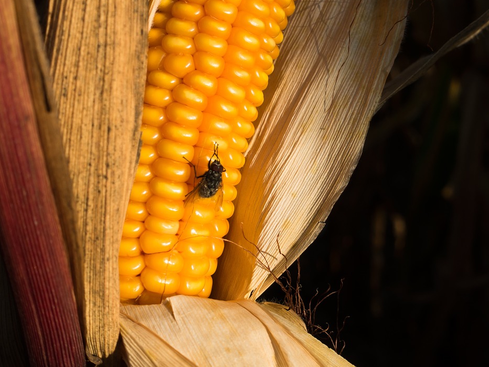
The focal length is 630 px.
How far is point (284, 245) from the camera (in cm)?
17.0
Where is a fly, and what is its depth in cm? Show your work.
Location: (209, 179)
Endpoints: (201, 197), (218, 145)
Apparent size = √((218 − 201)² + (197 − 145)²) = 55 px
Actual size ≈ 1.3 cm
Depth = focal length × actual size / apparent size = 630 × 1.3 / 55 = 14.9 cm
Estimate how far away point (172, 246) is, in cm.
15.1
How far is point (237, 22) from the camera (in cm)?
15.8
